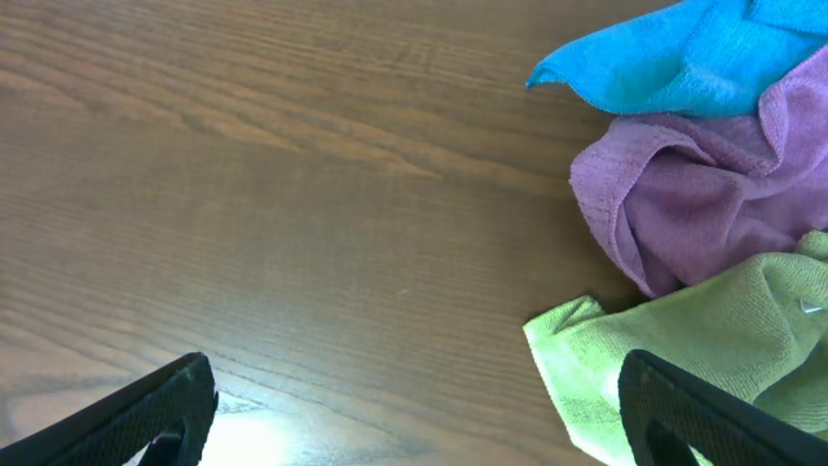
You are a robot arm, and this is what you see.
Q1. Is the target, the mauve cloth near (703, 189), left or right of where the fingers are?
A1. right

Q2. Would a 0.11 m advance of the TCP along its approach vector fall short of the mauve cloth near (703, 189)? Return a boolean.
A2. true

